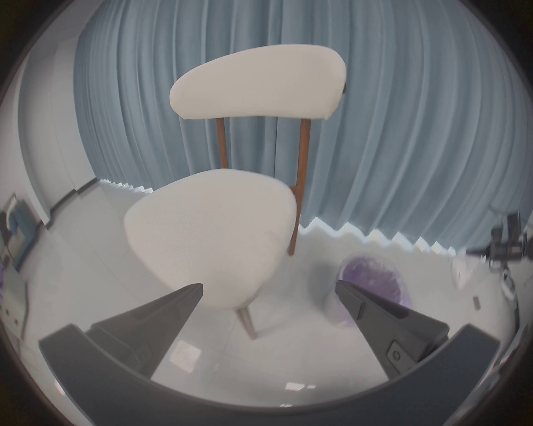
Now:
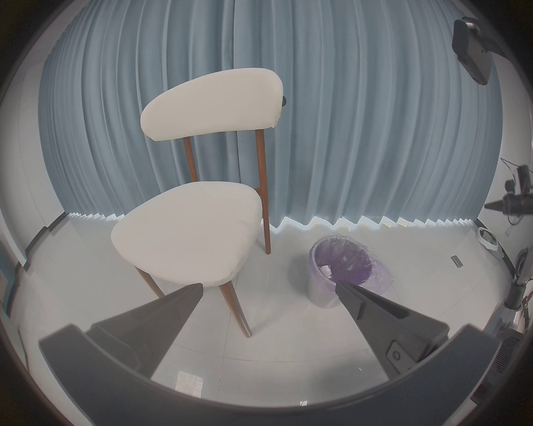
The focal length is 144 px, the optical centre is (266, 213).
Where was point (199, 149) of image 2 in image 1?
[234, 133]
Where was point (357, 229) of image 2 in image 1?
[390, 246]
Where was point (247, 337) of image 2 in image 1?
[250, 339]
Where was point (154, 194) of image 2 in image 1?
[182, 174]
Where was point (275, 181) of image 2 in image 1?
[313, 179]
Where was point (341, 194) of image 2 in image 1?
[381, 206]
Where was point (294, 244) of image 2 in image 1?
[320, 250]
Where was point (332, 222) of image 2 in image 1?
[365, 233]
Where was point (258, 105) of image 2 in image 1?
[311, 89]
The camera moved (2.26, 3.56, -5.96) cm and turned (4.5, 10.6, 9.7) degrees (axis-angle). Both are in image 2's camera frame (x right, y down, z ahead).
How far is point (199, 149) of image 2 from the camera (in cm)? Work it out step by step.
In image 1: (234, 133)
Lens distortion: too large to triangulate
Depth ≈ 63.0 cm
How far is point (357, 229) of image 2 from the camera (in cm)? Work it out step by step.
In image 1: (390, 246)
Lens distortion: too large to triangulate
Depth ≈ 90.9 cm
